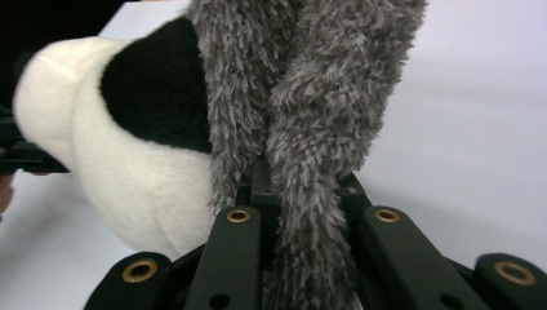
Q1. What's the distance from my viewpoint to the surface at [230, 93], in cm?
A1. 8.9 cm

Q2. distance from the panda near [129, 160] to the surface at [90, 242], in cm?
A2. 21.5 cm

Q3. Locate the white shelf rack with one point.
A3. not visible

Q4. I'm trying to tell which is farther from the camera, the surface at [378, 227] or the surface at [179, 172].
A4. the surface at [179, 172]

